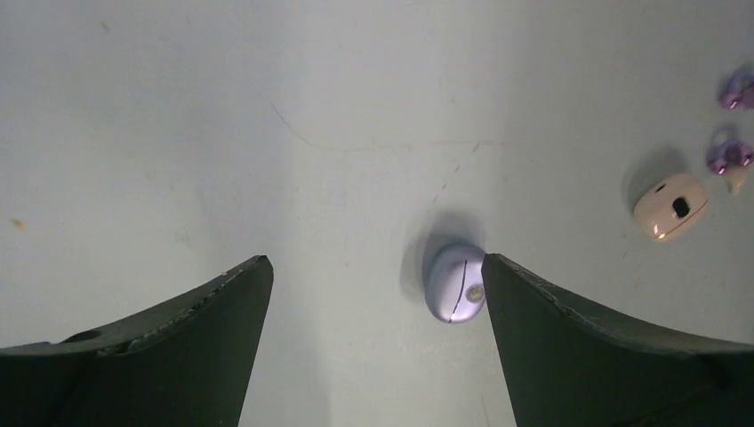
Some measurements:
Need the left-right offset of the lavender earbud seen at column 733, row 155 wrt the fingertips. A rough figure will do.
Should be 29 centimetres right.
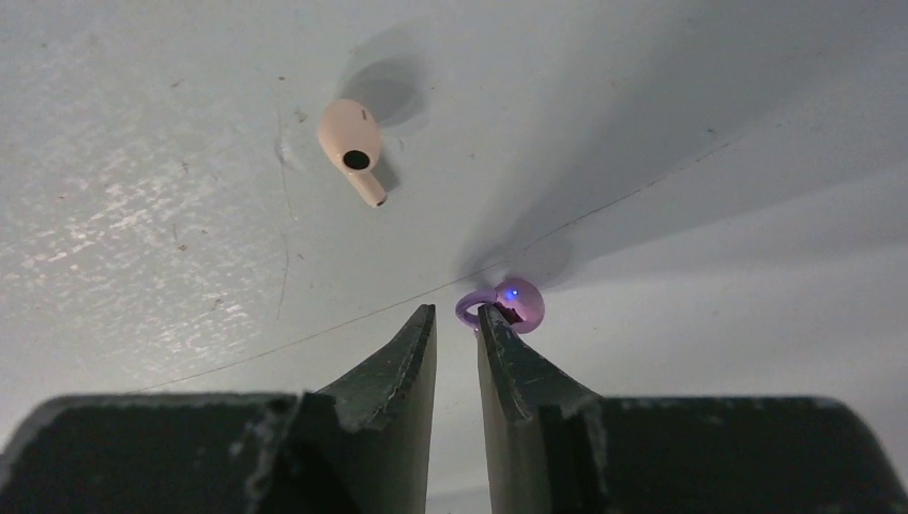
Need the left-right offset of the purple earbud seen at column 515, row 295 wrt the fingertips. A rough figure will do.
Should be 2 centimetres right.
